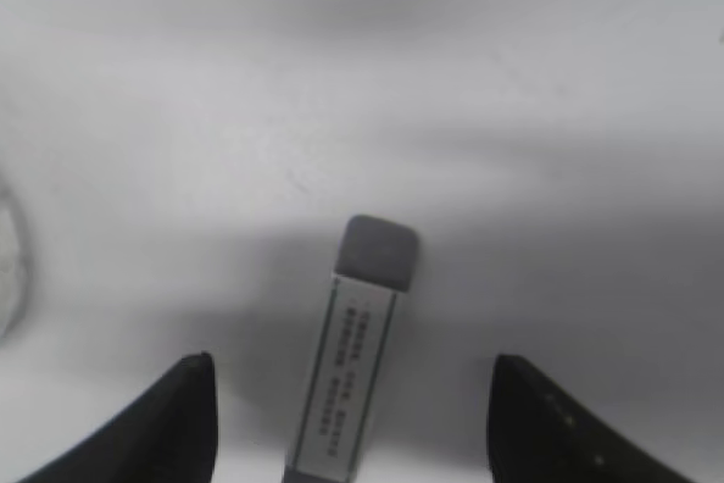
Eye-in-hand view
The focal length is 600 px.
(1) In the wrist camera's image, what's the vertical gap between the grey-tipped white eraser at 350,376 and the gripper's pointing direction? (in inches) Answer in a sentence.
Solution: Looking through the wrist camera, the vertical separation between the gripper's forward line and the grey-tipped white eraser at 350,376 is 0.2 inches up.
